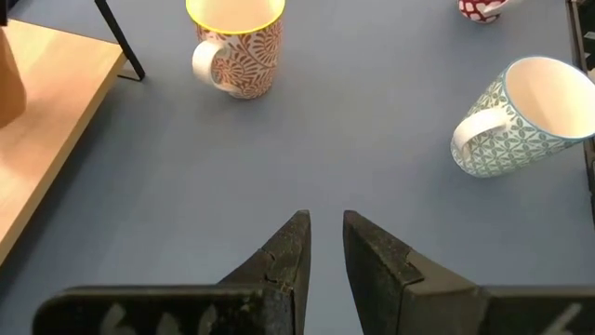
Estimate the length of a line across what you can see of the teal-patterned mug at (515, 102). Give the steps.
Real size ≈ 8.1 cm
Edges: (503, 72), (539, 158)
Apparent size = √((539 - 503)² + (158 - 72)²) = 93 px
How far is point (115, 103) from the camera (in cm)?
33.5
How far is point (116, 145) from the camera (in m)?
0.315
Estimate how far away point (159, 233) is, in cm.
28.4
